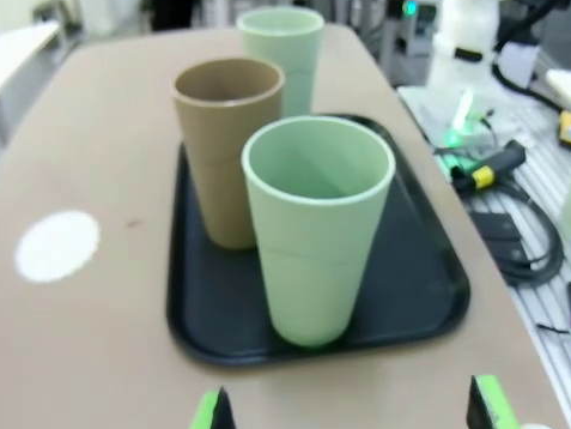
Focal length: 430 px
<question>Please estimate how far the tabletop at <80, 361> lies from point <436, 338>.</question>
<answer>29.7 centimeters.</answer>
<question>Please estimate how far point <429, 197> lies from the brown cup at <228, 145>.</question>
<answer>24.9 centimeters.</answer>
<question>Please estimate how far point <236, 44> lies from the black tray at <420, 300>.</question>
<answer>60.9 centimeters.</answer>
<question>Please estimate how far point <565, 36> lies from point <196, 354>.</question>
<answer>396.1 centimeters.</answer>
